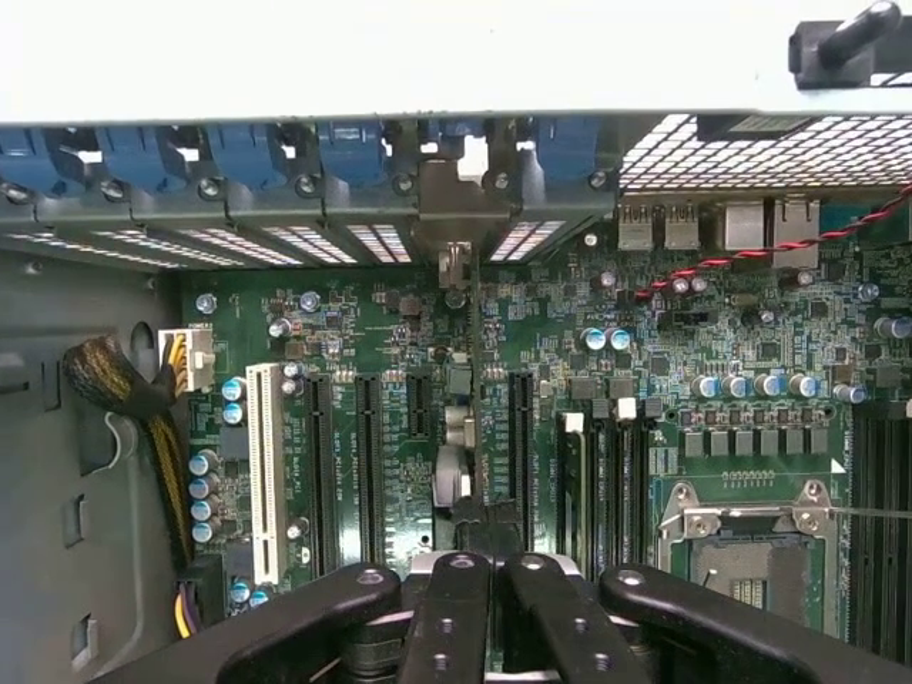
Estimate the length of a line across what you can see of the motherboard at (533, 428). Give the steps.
Actual span ≈ 27.4 cm
Edge pixels: (191, 425), (854, 432)
Span in the image = sqrt((854 - 191)^2 + (432 - 425)^2) = 663 px
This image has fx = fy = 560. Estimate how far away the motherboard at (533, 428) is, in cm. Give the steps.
Distance = focal length * actual span / span in the image = 560 * 27.4 / 663 = 23.1 cm
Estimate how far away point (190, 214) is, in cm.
11.8
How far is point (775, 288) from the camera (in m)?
0.229
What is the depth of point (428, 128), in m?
0.113
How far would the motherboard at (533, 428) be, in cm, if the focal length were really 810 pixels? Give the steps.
Distance = focal length * actual span / span in the image = 810 * 27.4 / 663 = 33.5 cm
